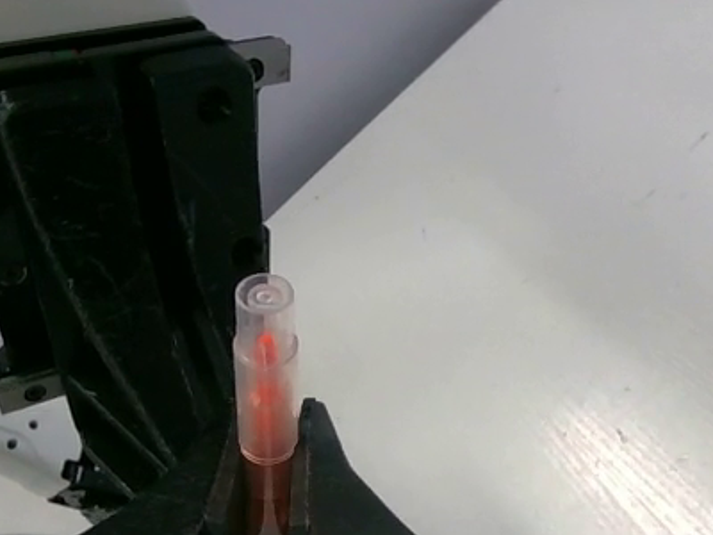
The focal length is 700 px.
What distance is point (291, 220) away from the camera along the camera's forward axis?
743mm

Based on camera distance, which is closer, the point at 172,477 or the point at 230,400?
the point at 172,477

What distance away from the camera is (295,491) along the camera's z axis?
0.091 metres

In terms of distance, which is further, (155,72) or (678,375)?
(678,375)

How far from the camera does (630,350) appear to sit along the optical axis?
0.471 m

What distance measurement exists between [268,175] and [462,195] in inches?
9.88

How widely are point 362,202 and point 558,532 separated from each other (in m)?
0.369

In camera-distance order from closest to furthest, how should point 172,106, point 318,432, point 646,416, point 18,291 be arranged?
1. point 318,432
2. point 172,106
3. point 18,291
4. point 646,416

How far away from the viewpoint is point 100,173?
5.36 inches

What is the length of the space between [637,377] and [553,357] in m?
0.058

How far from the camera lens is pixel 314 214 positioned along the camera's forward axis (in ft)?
2.379

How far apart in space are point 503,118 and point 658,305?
24.7cm

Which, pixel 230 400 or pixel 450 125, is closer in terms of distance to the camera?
pixel 230 400

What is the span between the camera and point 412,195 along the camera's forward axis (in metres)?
0.663

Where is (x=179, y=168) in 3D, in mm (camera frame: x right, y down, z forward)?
(-37, -20, 144)

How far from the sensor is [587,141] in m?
0.588

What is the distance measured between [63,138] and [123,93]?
0.061 feet

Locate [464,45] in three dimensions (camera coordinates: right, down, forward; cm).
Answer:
(10.8, -22.5, 74.5)

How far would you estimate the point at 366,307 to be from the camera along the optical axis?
2.021ft

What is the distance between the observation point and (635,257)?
50.8cm

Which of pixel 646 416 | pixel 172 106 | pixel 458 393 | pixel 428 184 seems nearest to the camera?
pixel 172 106

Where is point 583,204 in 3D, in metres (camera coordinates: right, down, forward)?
(0.173, -0.047, 0.556)

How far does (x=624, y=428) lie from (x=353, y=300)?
0.861 feet
